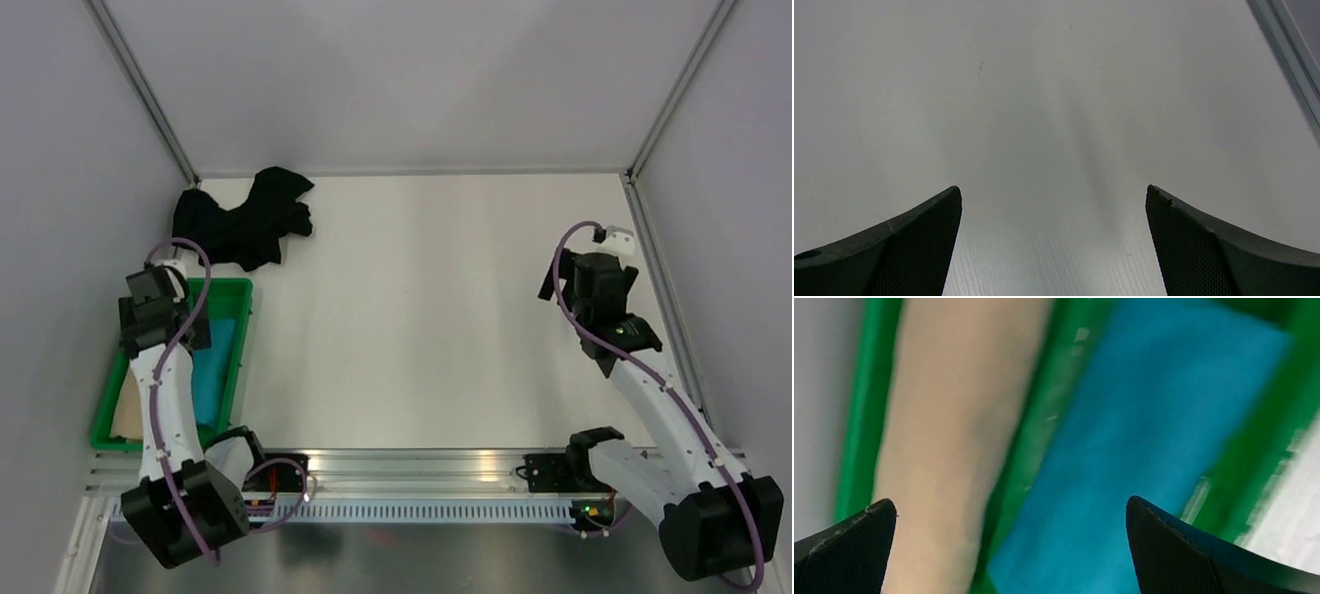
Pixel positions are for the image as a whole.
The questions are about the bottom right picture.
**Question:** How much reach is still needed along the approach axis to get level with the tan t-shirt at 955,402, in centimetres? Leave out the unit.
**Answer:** 9.0

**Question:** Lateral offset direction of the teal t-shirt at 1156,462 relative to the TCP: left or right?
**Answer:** right

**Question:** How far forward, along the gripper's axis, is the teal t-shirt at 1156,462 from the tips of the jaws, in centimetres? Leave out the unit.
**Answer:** 4.7

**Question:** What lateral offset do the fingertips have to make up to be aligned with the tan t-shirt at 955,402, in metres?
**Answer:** 0.031 to the left

